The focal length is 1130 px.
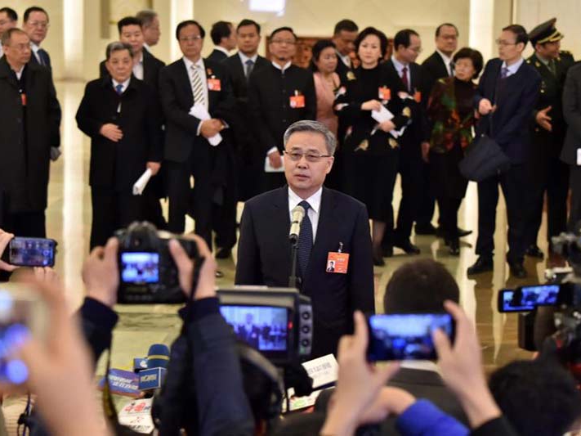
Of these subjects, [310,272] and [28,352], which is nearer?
[28,352]

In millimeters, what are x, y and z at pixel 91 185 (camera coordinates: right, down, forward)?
(-1471, -241, 8346)

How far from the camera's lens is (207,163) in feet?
28.0

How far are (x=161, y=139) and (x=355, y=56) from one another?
2665 millimetres

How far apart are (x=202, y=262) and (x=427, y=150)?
7.36 metres

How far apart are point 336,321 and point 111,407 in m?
2.10

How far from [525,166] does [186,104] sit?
2603 mm

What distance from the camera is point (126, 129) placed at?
8214 mm

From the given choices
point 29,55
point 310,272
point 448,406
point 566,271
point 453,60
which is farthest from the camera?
point 453,60

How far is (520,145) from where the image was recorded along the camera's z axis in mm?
8452

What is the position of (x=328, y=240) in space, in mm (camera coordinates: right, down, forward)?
(157, 90, 4633)

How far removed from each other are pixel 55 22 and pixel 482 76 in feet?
36.7

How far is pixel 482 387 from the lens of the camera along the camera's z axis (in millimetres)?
2095

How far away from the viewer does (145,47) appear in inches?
379

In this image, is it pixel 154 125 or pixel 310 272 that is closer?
pixel 310 272

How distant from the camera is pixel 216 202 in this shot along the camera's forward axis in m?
8.65

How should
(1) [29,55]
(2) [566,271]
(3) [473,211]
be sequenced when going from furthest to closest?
1. (3) [473,211]
2. (1) [29,55]
3. (2) [566,271]

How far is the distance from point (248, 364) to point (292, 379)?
441 mm

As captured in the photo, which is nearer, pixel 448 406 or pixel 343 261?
pixel 448 406

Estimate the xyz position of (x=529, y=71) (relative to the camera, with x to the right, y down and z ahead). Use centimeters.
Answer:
(176, -108, 834)

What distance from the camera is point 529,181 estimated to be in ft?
29.9

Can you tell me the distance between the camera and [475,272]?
8.50 meters

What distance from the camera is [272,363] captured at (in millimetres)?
2639
